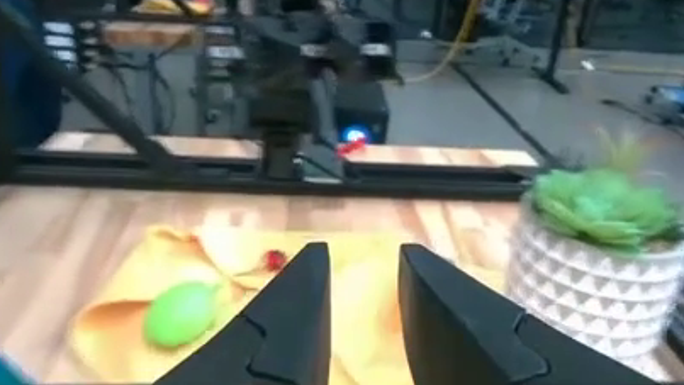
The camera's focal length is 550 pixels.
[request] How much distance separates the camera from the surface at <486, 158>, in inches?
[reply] approx. 34 in
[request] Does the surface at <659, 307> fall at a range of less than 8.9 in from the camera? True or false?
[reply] false
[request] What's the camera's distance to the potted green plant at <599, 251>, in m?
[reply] approx. 0.41 m
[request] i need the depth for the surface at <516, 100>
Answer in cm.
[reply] approx. 411 cm
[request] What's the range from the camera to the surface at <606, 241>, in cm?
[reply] approx. 41 cm
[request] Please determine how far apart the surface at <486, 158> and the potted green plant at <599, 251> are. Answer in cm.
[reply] approx. 47 cm
